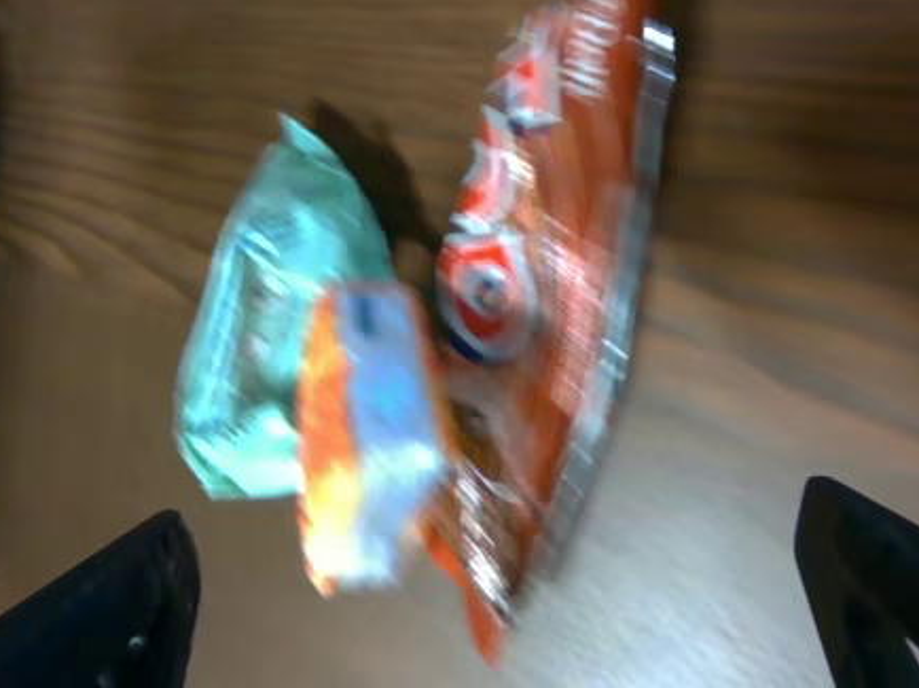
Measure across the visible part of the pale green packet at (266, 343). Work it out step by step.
Actual span ≈ 10.7 cm
Endpoints: (204, 487), (344, 168)
Span in the image = √((344 - 204)² + (487 - 168)²) = 348 px
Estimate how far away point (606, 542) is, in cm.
18.4
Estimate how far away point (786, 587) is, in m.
0.162
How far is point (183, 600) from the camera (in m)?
0.091
